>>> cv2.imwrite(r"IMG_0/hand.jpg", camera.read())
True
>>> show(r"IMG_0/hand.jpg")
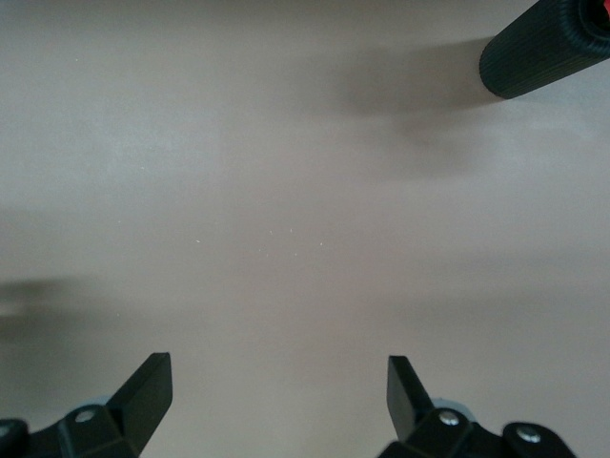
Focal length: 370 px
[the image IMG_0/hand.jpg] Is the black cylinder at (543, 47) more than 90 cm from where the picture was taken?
no
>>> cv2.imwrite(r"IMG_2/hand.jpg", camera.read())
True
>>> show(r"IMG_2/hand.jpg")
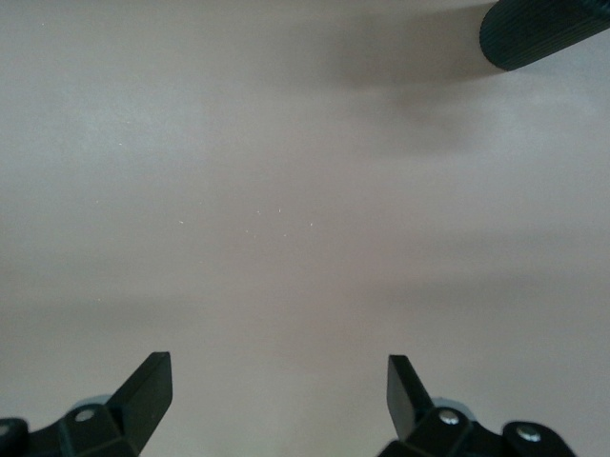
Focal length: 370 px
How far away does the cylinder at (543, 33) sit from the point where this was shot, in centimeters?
40.4 cm
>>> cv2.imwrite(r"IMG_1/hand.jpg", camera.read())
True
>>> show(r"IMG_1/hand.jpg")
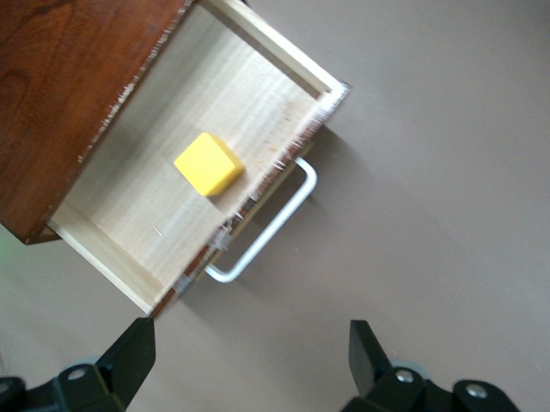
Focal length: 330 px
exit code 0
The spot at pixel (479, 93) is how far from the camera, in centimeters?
44.8 cm
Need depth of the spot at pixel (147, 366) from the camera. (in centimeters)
14.2 cm
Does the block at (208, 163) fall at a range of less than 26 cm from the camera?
no
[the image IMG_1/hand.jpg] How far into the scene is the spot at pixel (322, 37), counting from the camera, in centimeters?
48.1 cm
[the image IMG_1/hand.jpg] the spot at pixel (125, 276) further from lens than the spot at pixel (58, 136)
yes
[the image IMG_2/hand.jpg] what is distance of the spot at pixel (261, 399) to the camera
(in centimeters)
62.0 cm
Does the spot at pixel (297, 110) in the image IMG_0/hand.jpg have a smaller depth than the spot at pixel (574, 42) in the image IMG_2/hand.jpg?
no
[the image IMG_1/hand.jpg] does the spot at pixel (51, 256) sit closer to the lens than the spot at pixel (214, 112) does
no
